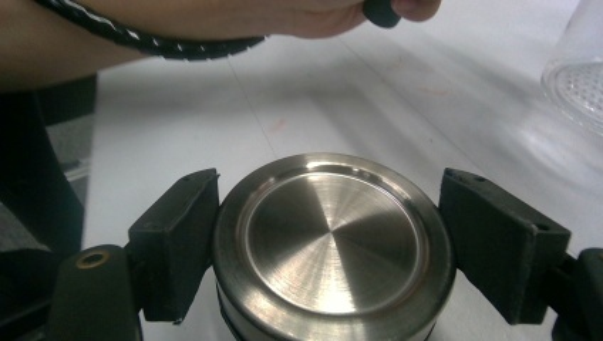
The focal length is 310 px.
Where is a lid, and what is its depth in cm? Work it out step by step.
Location: (333, 237)
Opposite edges: (214, 247), (450, 247)
Size in the image = 450 - 214 = 236 px
True size: about 6.2 cm
Depth = focal length * true size / size in the image = 310 * 6.2 / 236 = 8.1 cm
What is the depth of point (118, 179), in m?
0.18
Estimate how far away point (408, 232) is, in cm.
8.5
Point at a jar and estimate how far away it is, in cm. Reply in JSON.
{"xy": [580, 78], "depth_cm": 19.3}
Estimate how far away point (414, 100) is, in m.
0.20
